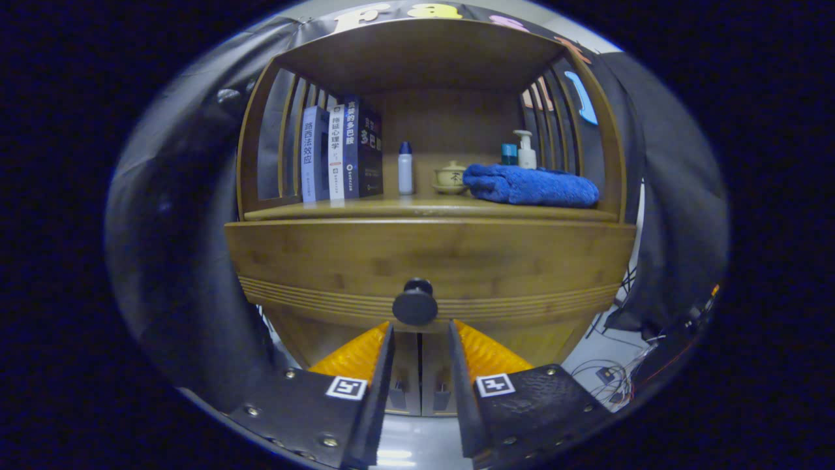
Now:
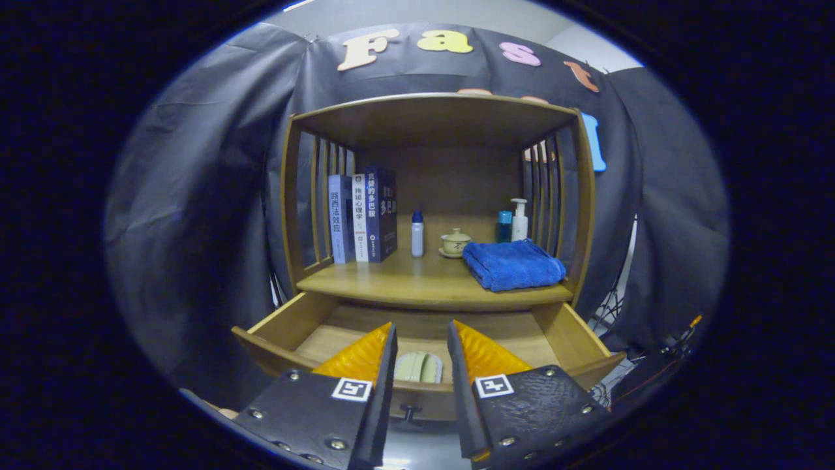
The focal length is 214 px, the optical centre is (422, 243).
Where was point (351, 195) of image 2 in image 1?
[328, 126]
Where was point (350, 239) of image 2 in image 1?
[324, 175]
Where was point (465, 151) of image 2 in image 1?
[458, 92]
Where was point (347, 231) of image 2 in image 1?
[320, 166]
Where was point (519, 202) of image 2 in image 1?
[523, 134]
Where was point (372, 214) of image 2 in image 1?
[350, 141]
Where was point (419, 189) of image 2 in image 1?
[408, 128]
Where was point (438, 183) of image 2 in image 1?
[428, 122]
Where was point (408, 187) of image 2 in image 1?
[394, 126]
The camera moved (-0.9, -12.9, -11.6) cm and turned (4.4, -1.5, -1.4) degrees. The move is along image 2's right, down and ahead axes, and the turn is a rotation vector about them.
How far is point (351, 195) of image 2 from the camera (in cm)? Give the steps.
In image 1: (328, 126)
Lens distortion: too large to triangulate
Estimated depth ≈ 53.7 cm
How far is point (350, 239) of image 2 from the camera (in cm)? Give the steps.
In image 1: (324, 175)
Lens distortion: too large to triangulate
Estimated depth ≈ 54.1 cm
